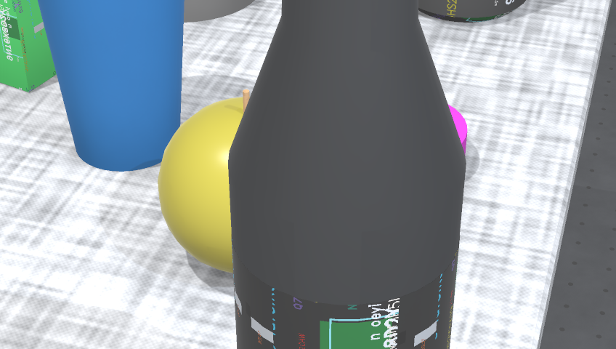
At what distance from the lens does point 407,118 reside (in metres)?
0.268

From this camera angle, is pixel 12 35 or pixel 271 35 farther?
pixel 271 35

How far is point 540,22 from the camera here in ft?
2.127

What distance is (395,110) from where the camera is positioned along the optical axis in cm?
26.6

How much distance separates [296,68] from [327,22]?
0.047 feet

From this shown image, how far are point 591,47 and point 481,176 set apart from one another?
0.459 feet

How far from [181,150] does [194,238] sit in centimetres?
3.4

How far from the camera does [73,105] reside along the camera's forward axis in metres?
0.516

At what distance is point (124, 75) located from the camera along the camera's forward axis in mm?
498

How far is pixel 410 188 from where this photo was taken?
0.272 meters

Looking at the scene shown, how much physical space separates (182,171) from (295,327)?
0.158 metres

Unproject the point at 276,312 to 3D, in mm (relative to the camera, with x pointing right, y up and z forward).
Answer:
(-8, -35, 293)

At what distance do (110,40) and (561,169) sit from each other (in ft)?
0.689

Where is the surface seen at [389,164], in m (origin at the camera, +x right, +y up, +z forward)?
(0.019, 0.002, 0.268)

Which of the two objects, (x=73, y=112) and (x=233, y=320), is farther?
(x=73, y=112)

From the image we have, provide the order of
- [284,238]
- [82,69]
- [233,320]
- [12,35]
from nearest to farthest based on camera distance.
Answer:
[284,238], [233,320], [82,69], [12,35]

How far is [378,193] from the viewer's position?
26.9 centimetres

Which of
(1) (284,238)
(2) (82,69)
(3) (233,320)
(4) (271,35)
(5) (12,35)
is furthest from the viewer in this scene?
(4) (271,35)

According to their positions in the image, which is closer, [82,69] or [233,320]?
[233,320]

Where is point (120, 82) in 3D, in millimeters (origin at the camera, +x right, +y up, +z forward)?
(-80, 39, 500)

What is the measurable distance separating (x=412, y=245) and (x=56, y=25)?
0.260 metres

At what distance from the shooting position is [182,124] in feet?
1.511

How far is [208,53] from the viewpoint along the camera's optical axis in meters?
0.621
